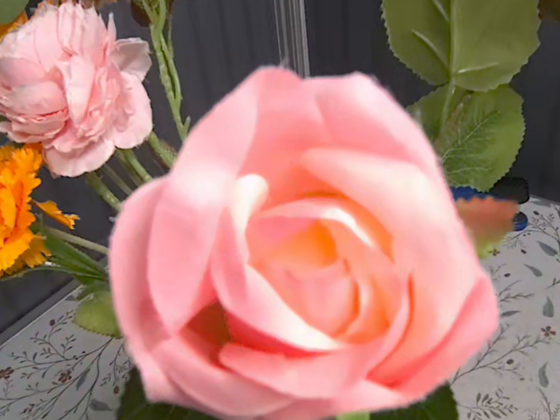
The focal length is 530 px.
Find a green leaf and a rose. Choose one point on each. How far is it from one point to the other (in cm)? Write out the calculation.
Green leaf: pixel (457, 1), depth: about 24.3 cm
Rose: pixel (66, 93), depth: about 22.7 cm
Difference in the image plane: about 17.8 cm
Depth difference = 24.3 - 22.7 = 1.6 cm
Distance = sqrt(difference in the image plane^2 + depth difference^2) = sqrt(17.8^2 + 1.6^2) = 17.9 cm
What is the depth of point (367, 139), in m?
0.078
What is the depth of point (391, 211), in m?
0.076
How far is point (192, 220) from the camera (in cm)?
7.3
